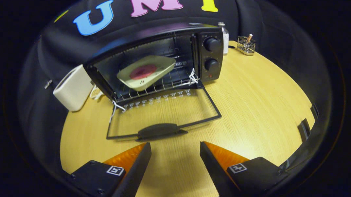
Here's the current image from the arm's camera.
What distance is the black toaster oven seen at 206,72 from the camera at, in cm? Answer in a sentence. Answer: The black toaster oven seen at 206,72 has a depth from the camera of 28.0 cm.
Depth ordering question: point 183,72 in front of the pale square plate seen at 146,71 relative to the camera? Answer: no
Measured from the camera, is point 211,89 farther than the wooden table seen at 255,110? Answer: yes
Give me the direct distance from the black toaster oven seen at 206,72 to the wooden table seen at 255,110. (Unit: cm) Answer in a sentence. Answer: The actual distance between the black toaster oven seen at 206,72 and the wooden table seen at 255,110 is close to 18.4 cm.
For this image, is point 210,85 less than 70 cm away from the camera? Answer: yes
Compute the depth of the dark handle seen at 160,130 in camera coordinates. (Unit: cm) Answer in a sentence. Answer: The camera sees the dark handle seen at 160,130 at a depth of 20.8 cm.
